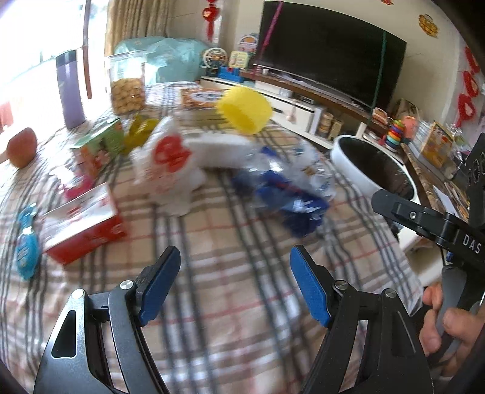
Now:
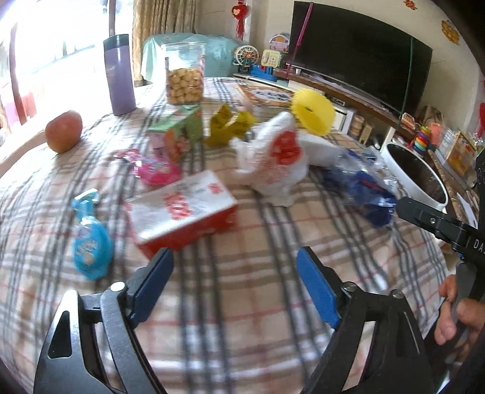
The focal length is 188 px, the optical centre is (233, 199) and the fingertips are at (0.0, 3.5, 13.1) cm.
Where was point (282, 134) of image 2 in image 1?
[163, 140]
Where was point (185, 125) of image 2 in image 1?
[103, 139]
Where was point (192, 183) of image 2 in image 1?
[89, 197]
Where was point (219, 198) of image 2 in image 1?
[103, 211]
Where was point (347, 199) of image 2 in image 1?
[258, 204]
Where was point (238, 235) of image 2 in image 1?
[127, 245]
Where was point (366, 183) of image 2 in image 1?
[278, 184]
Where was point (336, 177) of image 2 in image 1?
[244, 180]
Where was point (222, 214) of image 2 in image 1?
[105, 225]
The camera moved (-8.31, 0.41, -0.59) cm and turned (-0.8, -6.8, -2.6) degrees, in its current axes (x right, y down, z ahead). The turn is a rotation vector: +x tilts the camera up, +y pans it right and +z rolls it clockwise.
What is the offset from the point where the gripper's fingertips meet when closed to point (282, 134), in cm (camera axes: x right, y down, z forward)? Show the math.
Same point in image 1: (163, 140)
Lens distortion: too large to triangulate
Depth by eye ≈ 15.7 cm
Right of the camera ≈ 4.4 cm
Down from the camera ≈ -5.8 cm
Offset = (right, down, depth) - fingertips = (4.4, -5.8, 15.7) - (0.0, 3.5, 13.1) = (4.4, -9.3, 2.6) cm
Between the fingers? no
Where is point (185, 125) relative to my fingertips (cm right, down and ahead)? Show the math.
Same point in image 1: (103, 139)
Lens distortion: too large to triangulate
Depth by eye ≈ 21.4 cm
Right of the camera ≈ -6.0 cm
Down from the camera ≈ -9.1 cm
Offset = (right, down, depth) - fingertips = (-6.0, -9.1, 21.4) - (0.0, 3.5, 13.1) = (-6.0, -12.6, 8.3) cm
Between the fingers? no
